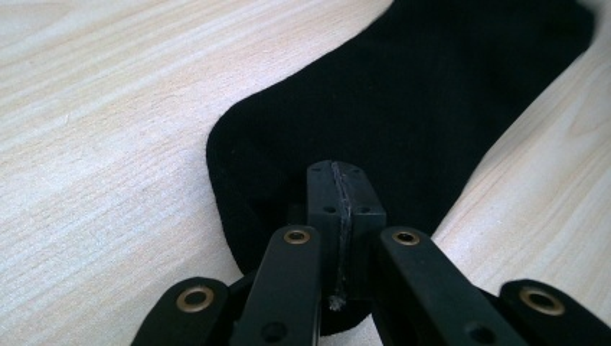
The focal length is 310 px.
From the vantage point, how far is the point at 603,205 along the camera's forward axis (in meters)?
0.140

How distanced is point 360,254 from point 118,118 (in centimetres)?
9.7

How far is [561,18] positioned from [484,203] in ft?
0.441

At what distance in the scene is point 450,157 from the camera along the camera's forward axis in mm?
117

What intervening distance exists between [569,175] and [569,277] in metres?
0.050

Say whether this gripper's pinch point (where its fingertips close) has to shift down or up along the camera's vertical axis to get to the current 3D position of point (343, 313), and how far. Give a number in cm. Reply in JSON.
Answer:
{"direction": "down", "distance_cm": 3.1}

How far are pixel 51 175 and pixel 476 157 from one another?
15.5cm

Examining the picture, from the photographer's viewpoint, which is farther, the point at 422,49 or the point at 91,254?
the point at 422,49

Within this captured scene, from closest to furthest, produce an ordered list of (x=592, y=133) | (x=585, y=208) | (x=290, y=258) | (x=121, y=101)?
(x=290, y=258), (x=121, y=101), (x=585, y=208), (x=592, y=133)

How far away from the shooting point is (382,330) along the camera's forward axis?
7.2cm

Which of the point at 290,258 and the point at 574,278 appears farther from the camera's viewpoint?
the point at 574,278

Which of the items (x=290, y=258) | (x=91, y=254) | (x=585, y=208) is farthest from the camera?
(x=585, y=208)

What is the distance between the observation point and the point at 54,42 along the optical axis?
0.121 meters

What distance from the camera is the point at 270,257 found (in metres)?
0.063

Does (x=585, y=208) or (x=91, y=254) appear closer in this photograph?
(x=91, y=254)

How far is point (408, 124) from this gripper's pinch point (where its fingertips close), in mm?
39

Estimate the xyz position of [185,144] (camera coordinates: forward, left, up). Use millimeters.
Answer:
(114, 43, 10)

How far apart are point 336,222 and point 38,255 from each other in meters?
0.088

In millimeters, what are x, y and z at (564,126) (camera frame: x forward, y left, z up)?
(157, -133, 24)

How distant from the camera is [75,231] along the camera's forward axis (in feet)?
0.312

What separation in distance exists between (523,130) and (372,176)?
9.7 cm

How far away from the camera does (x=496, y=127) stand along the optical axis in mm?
137

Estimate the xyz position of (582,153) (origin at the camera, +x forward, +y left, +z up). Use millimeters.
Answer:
(152, -137, 9)

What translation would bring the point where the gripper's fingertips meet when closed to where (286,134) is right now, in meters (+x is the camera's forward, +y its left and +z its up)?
(-0.009, 0.017, 0.019)

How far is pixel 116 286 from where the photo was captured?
0.298 ft

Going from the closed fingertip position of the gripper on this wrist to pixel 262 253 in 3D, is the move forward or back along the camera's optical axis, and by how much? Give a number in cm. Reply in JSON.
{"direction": "back", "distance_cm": 2.6}

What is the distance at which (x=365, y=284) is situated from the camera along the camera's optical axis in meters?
0.078
